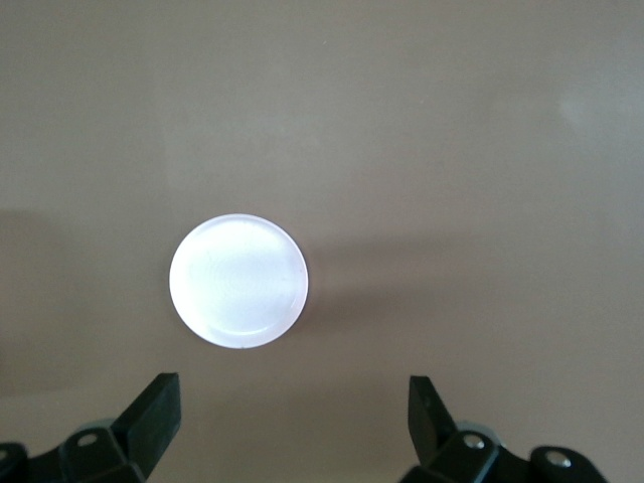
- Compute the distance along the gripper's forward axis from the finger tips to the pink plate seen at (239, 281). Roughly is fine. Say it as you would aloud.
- thirty-eight centimetres
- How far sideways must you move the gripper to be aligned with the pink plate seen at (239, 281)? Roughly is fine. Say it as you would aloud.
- ten centimetres left
